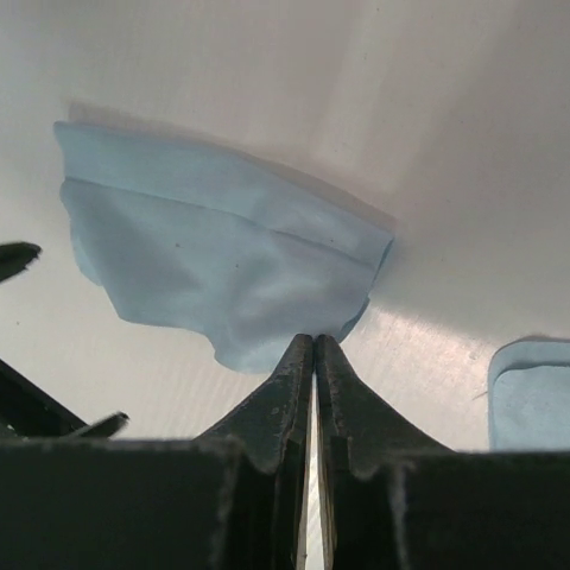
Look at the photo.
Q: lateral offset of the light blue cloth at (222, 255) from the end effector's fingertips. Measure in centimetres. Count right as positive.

-3.3

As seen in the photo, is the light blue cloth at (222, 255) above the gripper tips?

yes

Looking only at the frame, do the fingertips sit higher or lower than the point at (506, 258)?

lower

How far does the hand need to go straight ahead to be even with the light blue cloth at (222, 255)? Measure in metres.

0.043

